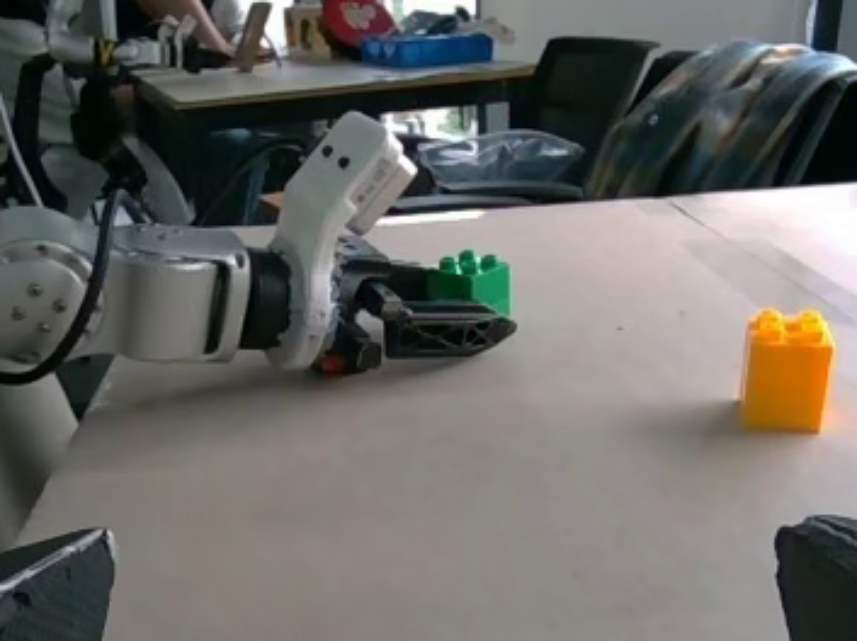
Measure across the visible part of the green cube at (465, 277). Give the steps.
True size ≈ 4.2 cm
Opposite edges: (431, 270), (510, 287)
Size in the image = √((510 - 431)² + (287 - 270)²) = 81 px
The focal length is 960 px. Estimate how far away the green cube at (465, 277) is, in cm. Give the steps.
Distance = focal length × true size / size in the image = 960 × 4.2 / 81 = 49.8 cm
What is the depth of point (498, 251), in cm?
64.7
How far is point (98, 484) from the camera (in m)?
0.378
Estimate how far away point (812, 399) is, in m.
0.366
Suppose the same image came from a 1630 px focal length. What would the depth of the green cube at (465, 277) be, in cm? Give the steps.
Distance = focal length × true size / size in the image = 1630 × 4.2 / 81 = 84.5 cm
